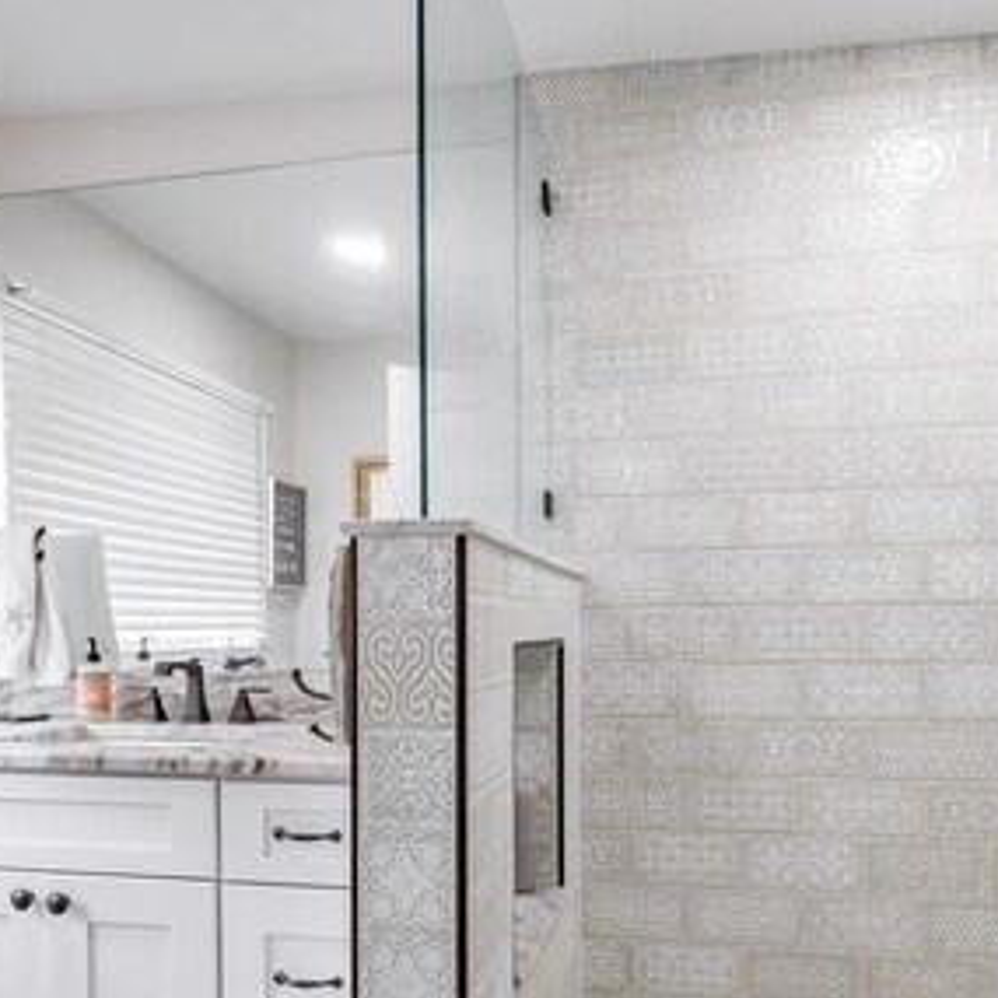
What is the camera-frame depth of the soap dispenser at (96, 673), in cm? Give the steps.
Edge pixels: (93, 637), (93, 720)
Actual size across the view ≈ 17.8 cm
Size in the image = 720 - 637 = 83 px
Focal length ≈ 1090 px
Depth = focal length * actual size / size in the image = 1090 * 17.8 / 83 = 233.8 cm
